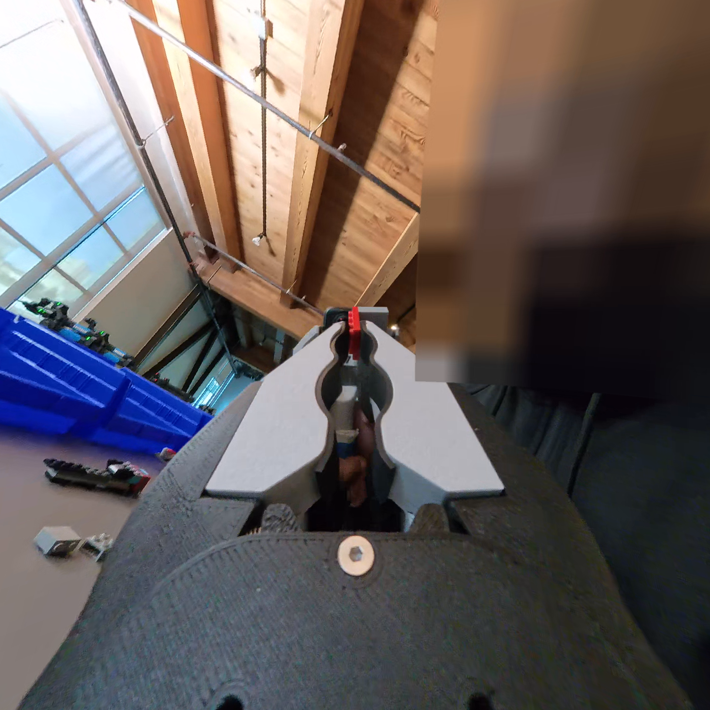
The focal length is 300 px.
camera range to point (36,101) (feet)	7.6
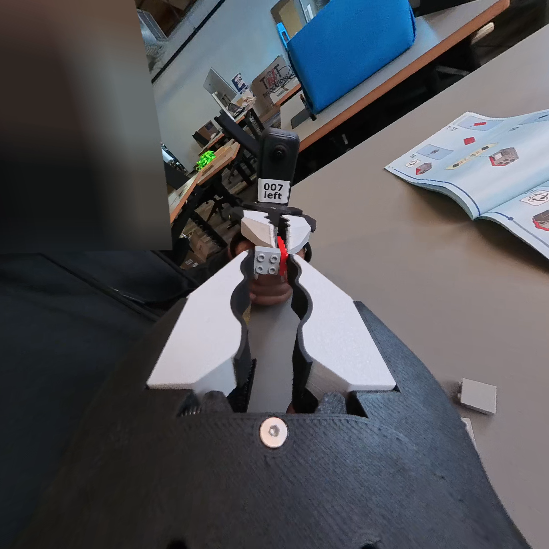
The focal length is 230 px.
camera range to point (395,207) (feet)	1.0
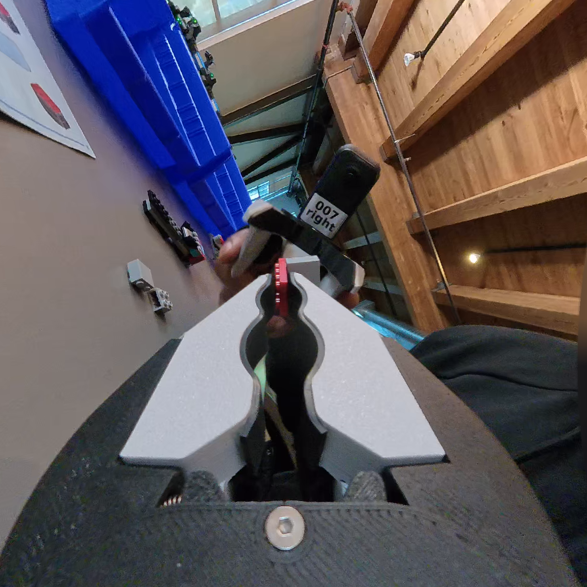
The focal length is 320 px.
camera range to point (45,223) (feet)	0.5
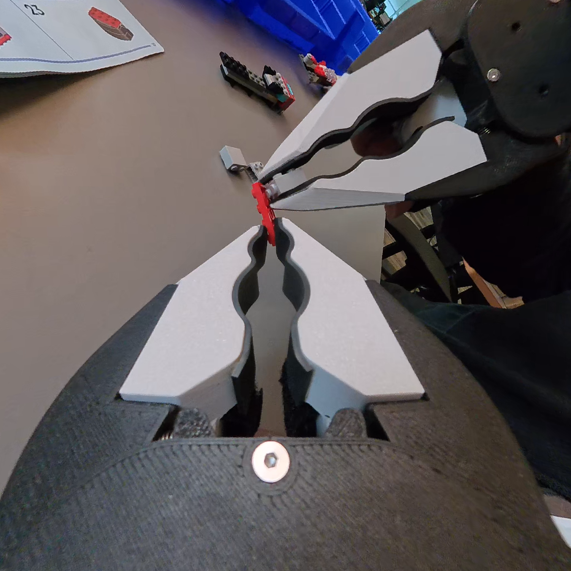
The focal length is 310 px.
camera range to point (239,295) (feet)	0.3
